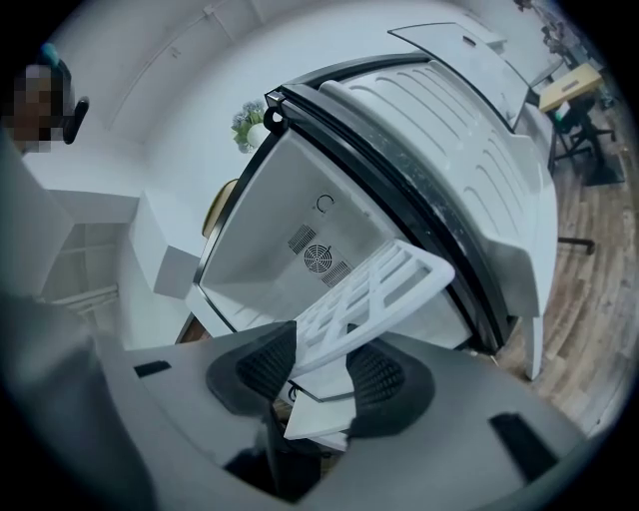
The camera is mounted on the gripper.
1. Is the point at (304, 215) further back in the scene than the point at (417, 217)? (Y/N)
Y
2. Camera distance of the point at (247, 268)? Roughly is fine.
16 inches
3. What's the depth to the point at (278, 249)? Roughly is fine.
18 inches
